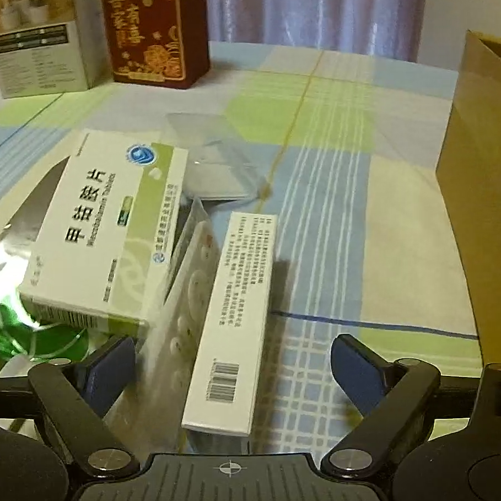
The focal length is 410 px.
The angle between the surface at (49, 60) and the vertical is 0°.
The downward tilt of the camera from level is 46°.
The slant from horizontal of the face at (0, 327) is 31°.
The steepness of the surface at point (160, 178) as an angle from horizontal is 24°.
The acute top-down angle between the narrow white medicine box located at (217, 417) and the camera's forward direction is 7°.
